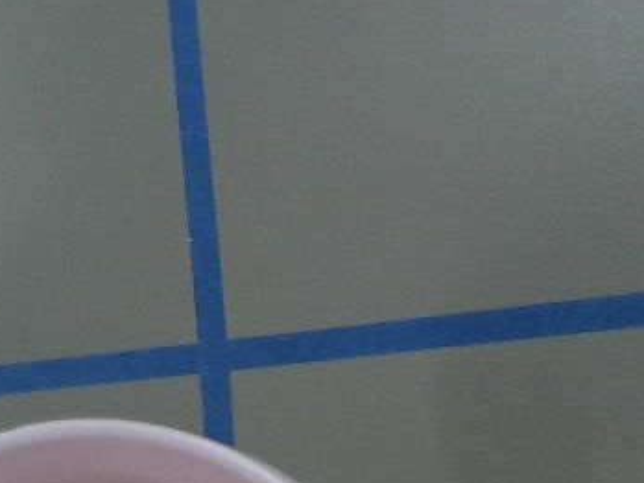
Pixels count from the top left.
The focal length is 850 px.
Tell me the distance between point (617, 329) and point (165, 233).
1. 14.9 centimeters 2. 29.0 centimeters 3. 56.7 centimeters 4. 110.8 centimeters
1

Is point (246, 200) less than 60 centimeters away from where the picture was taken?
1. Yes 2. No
1

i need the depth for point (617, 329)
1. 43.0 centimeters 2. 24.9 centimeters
2

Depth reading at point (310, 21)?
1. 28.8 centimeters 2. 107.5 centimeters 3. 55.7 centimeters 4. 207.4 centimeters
1

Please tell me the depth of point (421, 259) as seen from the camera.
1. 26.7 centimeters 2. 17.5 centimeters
1

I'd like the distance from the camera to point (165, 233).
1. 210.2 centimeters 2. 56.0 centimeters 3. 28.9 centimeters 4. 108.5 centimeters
3

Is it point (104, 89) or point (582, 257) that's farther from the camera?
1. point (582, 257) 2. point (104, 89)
2

